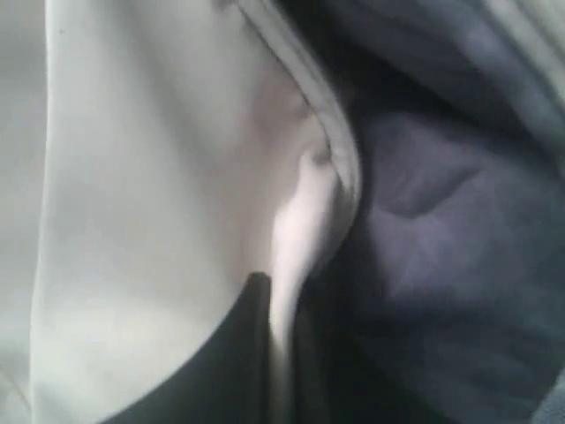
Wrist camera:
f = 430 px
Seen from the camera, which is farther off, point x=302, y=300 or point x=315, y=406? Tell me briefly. Seen from the camera, of point x=302, y=300 and point x=315, y=406 the further one is point x=302, y=300.
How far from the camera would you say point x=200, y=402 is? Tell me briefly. Looking through the camera, point x=200, y=402 is about 2.5 inches away.
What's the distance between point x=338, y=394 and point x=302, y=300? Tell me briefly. A string stretched from point x=338, y=394 to point x=302, y=300 would measure 1.3 inches.
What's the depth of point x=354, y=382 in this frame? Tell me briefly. Point x=354, y=382 appears at a camera distance of 2.8 inches.
